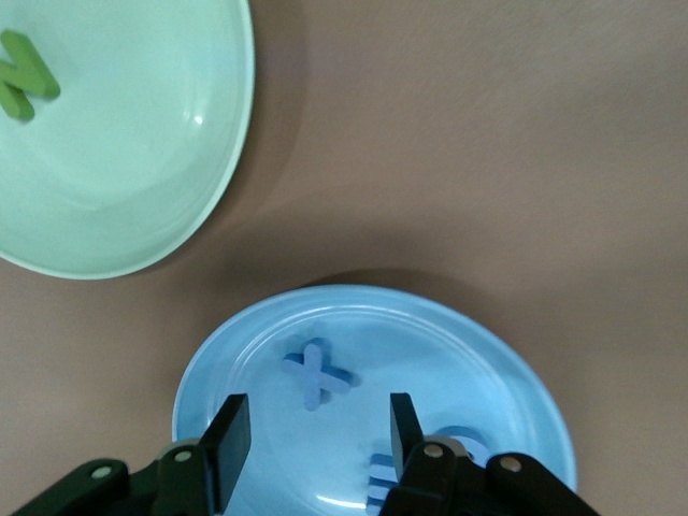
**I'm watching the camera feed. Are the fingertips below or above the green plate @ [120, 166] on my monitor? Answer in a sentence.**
In the image, the fingertips are below the green plate @ [120, 166].

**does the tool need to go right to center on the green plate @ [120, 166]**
No.

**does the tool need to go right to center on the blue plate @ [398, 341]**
Yes.

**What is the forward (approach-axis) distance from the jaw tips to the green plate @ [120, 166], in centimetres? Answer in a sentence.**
The forward distance from the fingertips along the gripper's axis to the green plate @ [120, 166] is 5.1 cm.

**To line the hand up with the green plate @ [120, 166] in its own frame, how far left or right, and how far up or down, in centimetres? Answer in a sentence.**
The alignment correction needed for the green plate @ [120, 166] in the gripper's own frame is 9.9 cm left and 10.0 cm up.

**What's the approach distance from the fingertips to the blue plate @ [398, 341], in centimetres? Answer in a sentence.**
Along the tool axis, the blue plate @ [398, 341] sits beyond the tool tip by 3.0 cm.

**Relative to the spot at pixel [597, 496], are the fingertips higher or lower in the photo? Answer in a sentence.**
The fingertips are higher in the photo.

